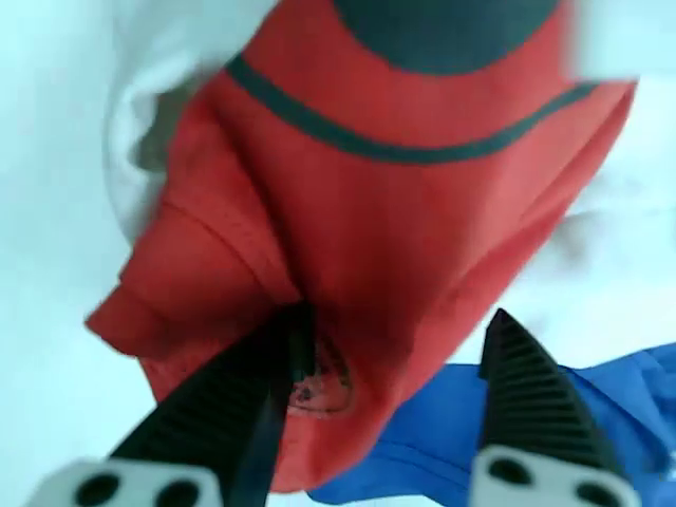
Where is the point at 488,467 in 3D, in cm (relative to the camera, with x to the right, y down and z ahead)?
(2.4, 3.4, 7.5)

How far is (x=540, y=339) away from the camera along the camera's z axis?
15.1 cm

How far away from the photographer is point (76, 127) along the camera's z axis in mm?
190

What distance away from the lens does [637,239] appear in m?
0.150

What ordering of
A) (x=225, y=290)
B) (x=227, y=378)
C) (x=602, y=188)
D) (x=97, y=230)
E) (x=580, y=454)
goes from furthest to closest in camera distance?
1. (x=97, y=230)
2. (x=602, y=188)
3. (x=225, y=290)
4. (x=227, y=378)
5. (x=580, y=454)

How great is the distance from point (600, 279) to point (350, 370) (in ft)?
0.271

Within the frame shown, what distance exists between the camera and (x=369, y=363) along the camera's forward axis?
13.9 cm

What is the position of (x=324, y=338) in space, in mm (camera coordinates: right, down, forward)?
(-4, 25, 140)

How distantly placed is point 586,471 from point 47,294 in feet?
0.666

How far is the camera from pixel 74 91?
188 millimetres

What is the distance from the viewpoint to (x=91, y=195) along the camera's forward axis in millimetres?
193

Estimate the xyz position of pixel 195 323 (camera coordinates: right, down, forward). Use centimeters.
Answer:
(-3.8, 1.9, 12.8)

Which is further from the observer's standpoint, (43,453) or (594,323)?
(43,453)

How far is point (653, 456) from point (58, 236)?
234 mm

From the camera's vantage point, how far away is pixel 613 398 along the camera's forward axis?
0.520 ft

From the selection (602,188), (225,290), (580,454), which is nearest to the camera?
(580,454)

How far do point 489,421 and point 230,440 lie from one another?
48 millimetres

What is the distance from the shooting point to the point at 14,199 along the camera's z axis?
0.194 metres

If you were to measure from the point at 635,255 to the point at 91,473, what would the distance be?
155 mm

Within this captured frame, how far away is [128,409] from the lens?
20.5 cm

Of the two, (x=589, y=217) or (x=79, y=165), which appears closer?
(x=589, y=217)

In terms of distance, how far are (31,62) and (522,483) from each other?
216 millimetres

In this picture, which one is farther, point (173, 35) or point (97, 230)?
point (97, 230)
